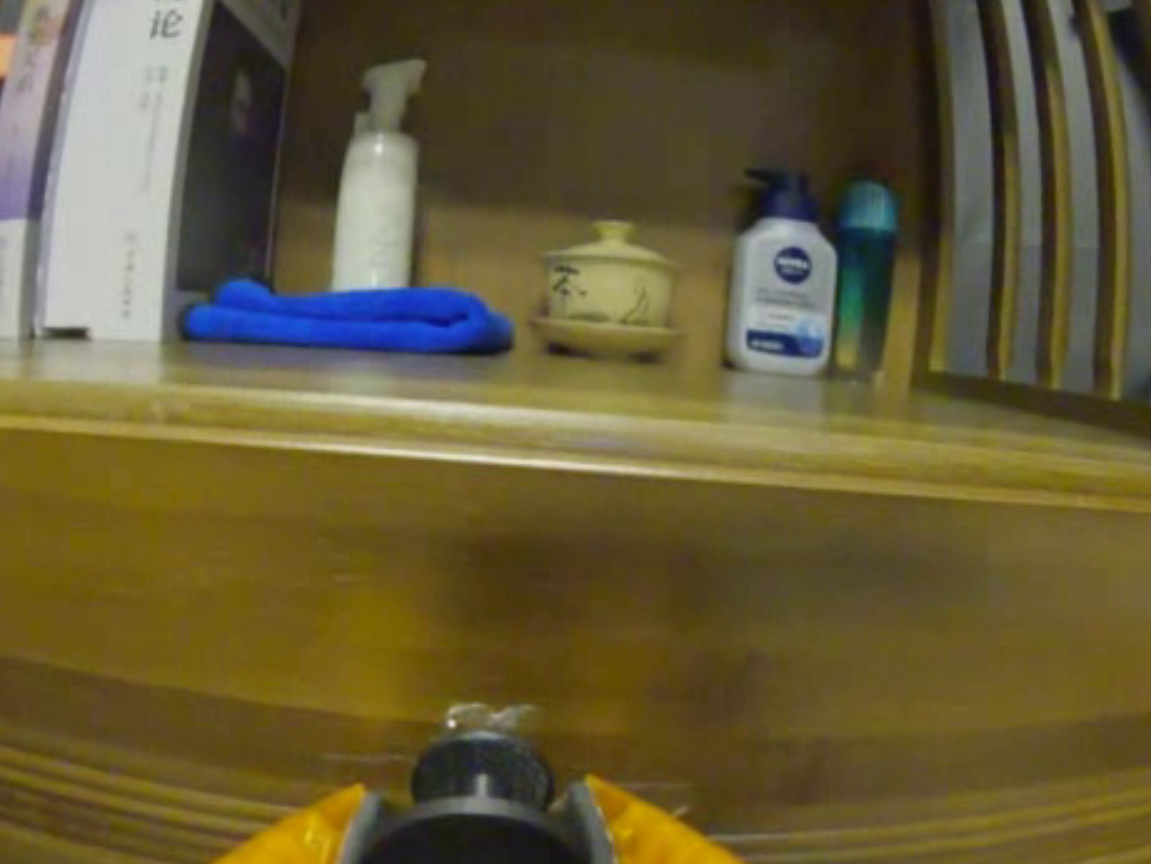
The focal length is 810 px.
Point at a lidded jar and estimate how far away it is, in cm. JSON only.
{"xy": [607, 288], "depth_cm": 39.9}
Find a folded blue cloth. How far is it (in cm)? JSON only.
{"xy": [358, 315], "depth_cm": 34.0}
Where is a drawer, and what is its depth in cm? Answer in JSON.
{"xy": [495, 643], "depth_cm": 14.8}
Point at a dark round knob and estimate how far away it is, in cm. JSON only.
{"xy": [473, 855], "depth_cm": 11.0}
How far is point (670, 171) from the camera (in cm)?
45.5
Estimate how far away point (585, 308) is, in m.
0.405
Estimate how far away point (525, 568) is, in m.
0.145
